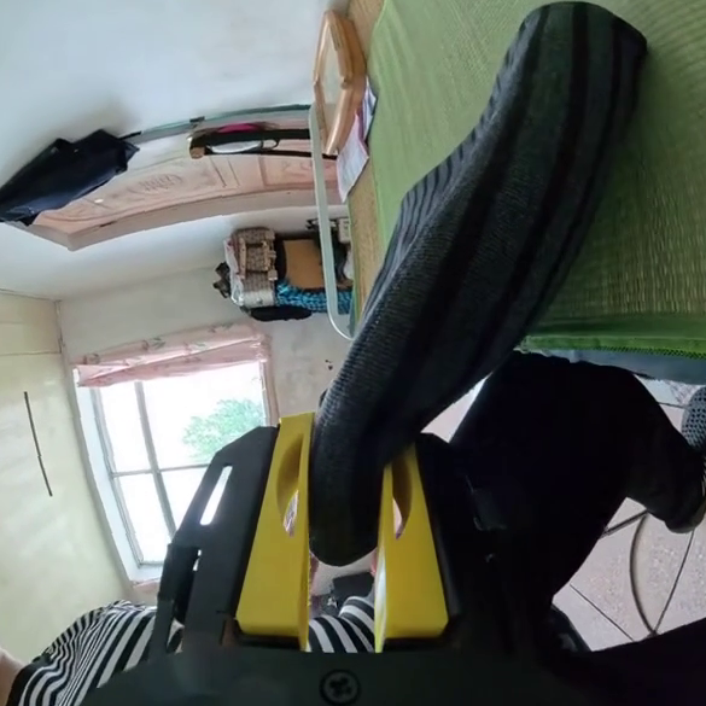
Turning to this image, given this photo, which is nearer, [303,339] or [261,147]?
[261,147]

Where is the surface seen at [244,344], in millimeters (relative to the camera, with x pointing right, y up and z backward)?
(-1498, 149, -4620)

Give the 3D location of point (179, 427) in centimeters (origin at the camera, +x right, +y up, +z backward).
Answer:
(-261.9, -103.1, -464.1)

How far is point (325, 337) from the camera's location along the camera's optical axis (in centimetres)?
478.0

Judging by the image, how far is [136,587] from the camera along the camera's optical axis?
4.056 m

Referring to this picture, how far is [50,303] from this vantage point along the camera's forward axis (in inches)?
154.99

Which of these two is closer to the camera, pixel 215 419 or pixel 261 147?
pixel 261 147

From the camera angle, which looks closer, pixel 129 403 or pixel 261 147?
pixel 261 147

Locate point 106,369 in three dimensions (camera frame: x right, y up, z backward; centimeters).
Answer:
(-361.7, -8.2, -428.9)

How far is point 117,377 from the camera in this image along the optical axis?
14.158ft

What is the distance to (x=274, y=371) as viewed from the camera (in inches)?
186.38

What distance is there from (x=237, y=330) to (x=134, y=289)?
5.366ft

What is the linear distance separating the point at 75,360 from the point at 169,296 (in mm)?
1807

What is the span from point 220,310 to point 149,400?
1.732 meters

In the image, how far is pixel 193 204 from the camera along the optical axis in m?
3.056

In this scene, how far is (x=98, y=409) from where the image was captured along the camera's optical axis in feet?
14.446

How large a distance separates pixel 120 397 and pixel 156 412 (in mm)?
655

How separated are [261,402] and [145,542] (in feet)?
10.765

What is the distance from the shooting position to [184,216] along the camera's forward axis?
306.4 cm

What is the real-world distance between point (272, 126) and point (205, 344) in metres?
3.321

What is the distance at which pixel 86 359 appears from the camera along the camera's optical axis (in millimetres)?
4164
